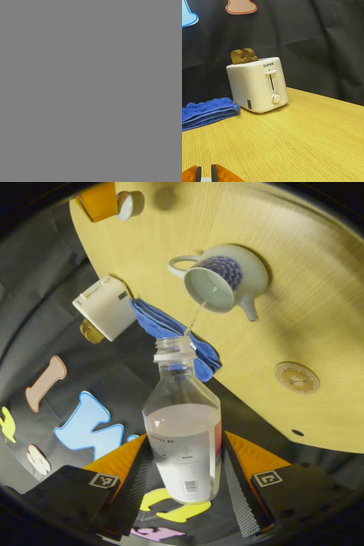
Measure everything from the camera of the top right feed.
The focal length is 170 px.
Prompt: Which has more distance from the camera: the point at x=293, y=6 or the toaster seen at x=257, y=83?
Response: Of the toaster seen at x=257, y=83 and the point at x=293, y=6, the one sitting further away is the point at x=293, y=6.

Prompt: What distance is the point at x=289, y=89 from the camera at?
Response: From where the picture was taken, the point at x=289, y=89 is about 79.3 cm away.

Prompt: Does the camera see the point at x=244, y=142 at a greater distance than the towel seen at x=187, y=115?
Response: Nope

